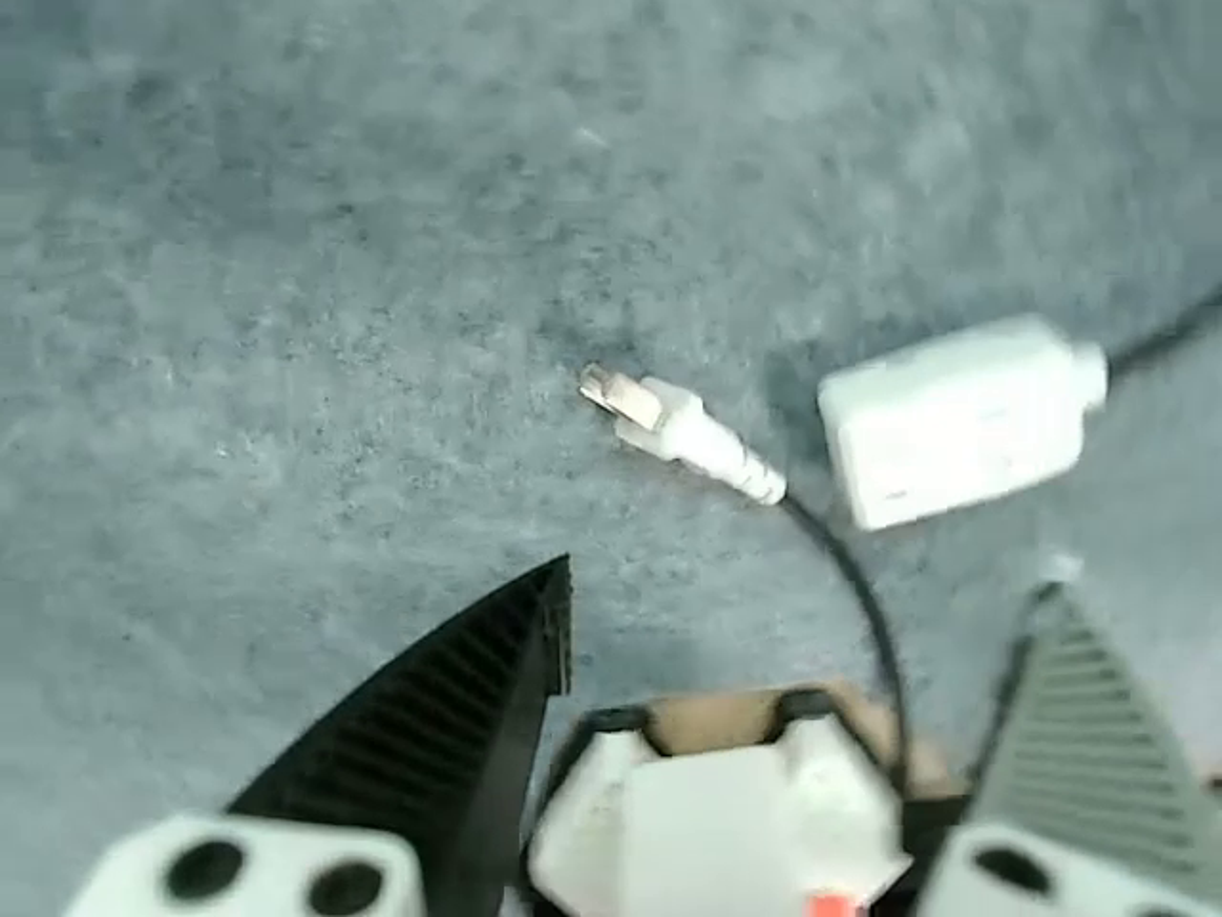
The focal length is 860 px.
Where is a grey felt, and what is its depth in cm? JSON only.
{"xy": [287, 289], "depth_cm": 17.7}
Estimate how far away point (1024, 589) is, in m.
0.219
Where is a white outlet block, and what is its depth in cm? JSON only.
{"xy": [963, 423], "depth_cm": 17.2}
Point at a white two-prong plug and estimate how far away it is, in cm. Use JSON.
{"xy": [680, 430], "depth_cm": 17.8}
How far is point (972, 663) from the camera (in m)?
0.232
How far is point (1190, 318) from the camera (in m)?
0.183
